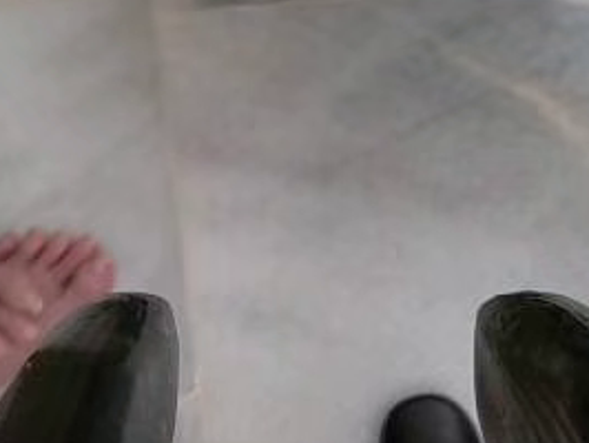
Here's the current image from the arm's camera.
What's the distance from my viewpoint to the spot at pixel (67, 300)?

66.0 cm.

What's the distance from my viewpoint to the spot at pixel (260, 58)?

68.9 cm.

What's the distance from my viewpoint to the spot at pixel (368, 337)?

64.7 cm.

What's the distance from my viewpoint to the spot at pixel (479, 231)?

64.8 cm.

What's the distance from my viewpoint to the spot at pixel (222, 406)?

65.2 cm.

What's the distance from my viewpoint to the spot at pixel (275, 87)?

68.4 cm.

